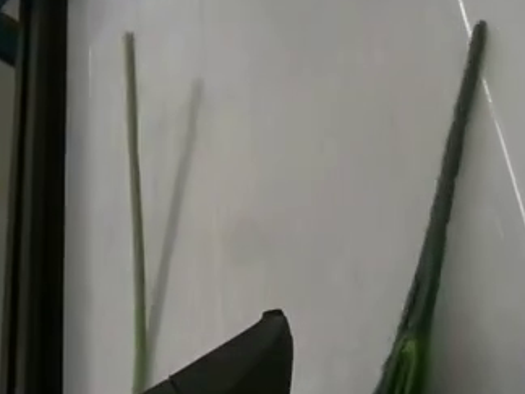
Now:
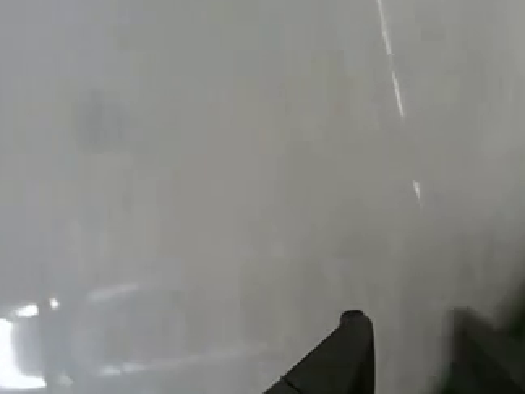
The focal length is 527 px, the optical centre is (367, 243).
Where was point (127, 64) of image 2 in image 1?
[390, 226]
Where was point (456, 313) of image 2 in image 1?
on the gripper
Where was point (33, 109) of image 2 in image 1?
[307, 265]
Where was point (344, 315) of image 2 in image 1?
on the gripper
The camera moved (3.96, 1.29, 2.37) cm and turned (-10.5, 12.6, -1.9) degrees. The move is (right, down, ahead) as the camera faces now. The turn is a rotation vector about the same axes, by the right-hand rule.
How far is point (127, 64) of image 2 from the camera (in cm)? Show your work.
In image 1: (390, 226)
Lens distortion: small
With the camera's turn undone = (390, 226) rotated by (10.5, -12.6, 1.9) degrees = (274, 125)
Parallax in x = 274 − 127 = 147 px
Pixels from centre = 274 − 367 = -93 px
Depth = (focal length × move right − pixels from centre × move ahead) / parallax = (527 × 3.96 − (-93) × 2.37) / 147 = (2086.92 − (-220.41)) / 147 = 2307.33 / 147 = 15.7 cm
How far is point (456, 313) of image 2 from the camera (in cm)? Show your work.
In image 1: it moves with the camera, so can't triangulate
Depth ≈ 12.6 cm
